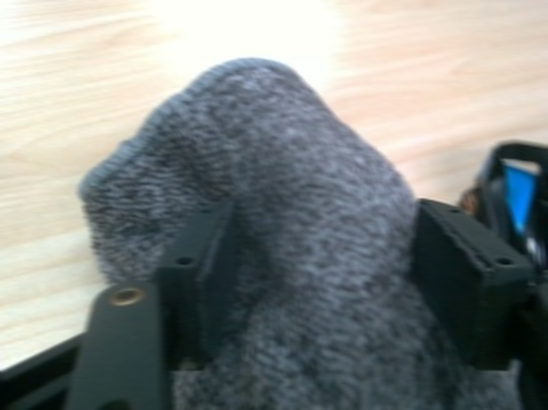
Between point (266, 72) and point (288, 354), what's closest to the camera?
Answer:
point (288, 354)
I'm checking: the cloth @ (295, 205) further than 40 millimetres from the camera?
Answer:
Yes.
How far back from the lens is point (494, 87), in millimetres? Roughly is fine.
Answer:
220
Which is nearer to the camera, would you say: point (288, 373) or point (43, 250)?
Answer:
point (288, 373)
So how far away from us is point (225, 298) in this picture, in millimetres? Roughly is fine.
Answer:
90
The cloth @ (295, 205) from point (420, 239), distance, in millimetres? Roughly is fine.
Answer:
34
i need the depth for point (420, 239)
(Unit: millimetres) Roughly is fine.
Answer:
94
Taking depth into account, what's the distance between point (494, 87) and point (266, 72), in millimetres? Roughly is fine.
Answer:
173
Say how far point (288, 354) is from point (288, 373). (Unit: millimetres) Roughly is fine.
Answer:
4
